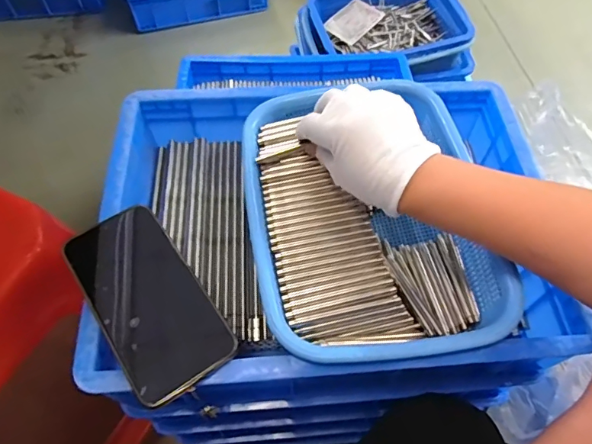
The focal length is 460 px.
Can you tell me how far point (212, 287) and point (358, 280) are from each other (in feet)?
0.476

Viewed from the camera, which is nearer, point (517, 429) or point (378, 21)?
point (517, 429)

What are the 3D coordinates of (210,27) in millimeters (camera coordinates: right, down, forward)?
(-256, -584, 1403)

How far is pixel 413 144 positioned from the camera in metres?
0.385

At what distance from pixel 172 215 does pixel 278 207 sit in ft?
0.405

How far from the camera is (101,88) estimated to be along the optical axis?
4.179 ft

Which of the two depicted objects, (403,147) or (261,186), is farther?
(261,186)

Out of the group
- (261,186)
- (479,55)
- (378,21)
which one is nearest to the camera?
(261,186)

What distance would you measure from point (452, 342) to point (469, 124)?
293mm

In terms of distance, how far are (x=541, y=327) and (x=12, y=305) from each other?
493mm

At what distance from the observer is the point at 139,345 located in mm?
343

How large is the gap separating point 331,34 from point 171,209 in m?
0.658

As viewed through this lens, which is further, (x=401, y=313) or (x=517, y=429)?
(x=517, y=429)

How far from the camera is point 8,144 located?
111.9 centimetres

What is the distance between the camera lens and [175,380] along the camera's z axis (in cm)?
33.2

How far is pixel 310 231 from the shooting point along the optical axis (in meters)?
0.419

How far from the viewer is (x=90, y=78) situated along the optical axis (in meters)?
1.278

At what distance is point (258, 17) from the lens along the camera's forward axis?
1414mm

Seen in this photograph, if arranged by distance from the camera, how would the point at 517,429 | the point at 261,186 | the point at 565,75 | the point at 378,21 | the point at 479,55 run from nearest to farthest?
the point at 261,186 → the point at 517,429 → the point at 378,21 → the point at 565,75 → the point at 479,55

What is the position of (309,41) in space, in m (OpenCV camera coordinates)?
(0.029, -0.378, 0.970)

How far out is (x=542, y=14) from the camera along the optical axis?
136.5 centimetres

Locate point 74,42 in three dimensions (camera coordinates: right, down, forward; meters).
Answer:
(-0.612, -0.498, 1.318)

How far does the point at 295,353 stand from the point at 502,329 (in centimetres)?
15.7
